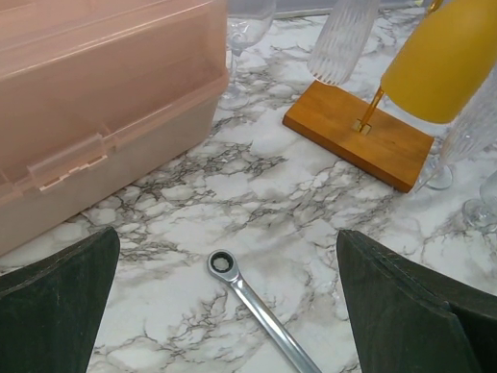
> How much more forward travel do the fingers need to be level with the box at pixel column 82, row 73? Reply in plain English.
Around 191 mm forward.
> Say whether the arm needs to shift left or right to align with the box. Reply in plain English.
Left!
